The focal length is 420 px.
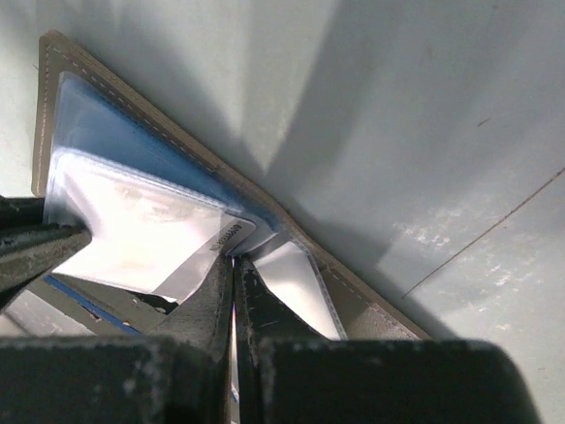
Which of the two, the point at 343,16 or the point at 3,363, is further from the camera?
the point at 343,16

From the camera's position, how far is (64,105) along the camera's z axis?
0.112 m

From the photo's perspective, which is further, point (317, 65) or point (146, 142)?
point (146, 142)

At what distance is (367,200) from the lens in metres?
0.106

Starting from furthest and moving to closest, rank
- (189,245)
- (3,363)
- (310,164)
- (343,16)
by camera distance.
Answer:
(189,245) > (310,164) > (343,16) > (3,363)

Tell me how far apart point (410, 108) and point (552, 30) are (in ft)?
0.080

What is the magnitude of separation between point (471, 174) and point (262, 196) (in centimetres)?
5.3

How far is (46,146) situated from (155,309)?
11.2 centimetres

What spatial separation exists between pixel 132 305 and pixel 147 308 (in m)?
0.013

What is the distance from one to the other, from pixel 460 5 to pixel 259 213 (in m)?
0.071

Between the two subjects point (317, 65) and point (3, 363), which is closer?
point (3, 363)

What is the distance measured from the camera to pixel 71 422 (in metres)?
0.029

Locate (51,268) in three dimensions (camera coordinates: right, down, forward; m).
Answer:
(-0.077, 0.019, 0.131)

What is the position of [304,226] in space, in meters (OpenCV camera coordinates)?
(0.006, 0.004, 0.123)

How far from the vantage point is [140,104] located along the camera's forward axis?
0.362 ft

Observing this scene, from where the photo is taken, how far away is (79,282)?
0.835ft

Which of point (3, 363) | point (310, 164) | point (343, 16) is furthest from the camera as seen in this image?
point (310, 164)

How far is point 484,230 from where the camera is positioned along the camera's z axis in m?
0.098

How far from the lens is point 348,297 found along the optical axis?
130 millimetres

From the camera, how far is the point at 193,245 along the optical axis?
138 mm

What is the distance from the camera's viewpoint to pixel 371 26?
77 mm

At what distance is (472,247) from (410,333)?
0.134 ft

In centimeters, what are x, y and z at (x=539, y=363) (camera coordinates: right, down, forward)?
(7.0, 4.1, 12.1)
